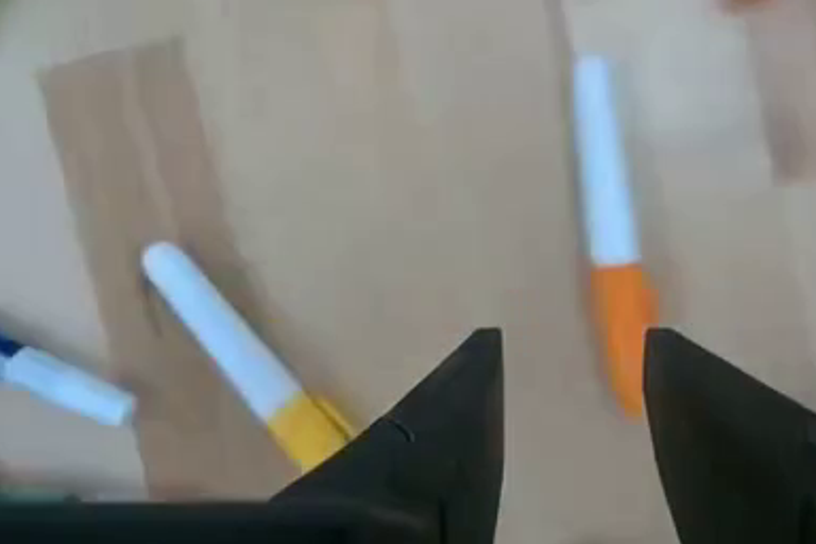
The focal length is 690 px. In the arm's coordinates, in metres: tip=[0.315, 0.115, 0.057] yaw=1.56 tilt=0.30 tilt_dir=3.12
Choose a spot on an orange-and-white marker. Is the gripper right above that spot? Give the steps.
Orange-and-white marker: at (625, 302)
Where the gripper would land: (549, 290)
Gap right in the picture ≈ 0.018 m
Gap up in the picture ≈ -0.001 m
Picture right, in the arm's axes = (cos(yaw), sin(yaw)) = (cos(1.56), sin(1.56)) = (0.011, 1.000)
Picture up, in the arm's axes = (-sin(yaw), cos(yaw)) = (-1.000, 0.011)
Move = gap right × picture right + gap up × picture up = 0.018 × (0.011, 1.000) + (-0.001) × (-1.000, 0.011) = (0.001, 0.018) m
Target = tip + move = (0.315, 0.115) + (0.001, 0.018) = (0.316, 0.133) m
Length of the move = √(0.001² + 0.018²) = 0.018 m
Lined up (within 0.02 m)? 0.018 < 0.02, so yes
